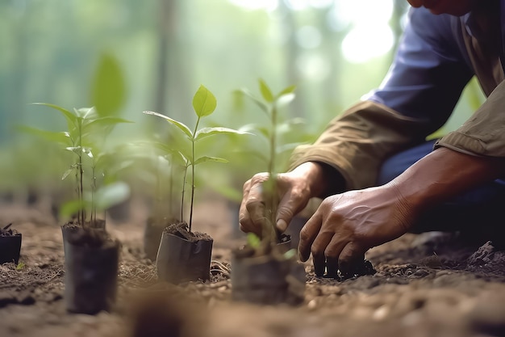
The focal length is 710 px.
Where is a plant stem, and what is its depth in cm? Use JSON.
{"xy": [272, 180], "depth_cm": 102.6}
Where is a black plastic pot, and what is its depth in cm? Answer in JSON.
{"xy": [89, 270], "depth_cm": 100.5}
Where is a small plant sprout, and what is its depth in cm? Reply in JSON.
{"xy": [274, 149], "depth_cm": 104.5}
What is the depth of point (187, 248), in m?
1.162
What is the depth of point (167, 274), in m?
1.171
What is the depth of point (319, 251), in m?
1.208
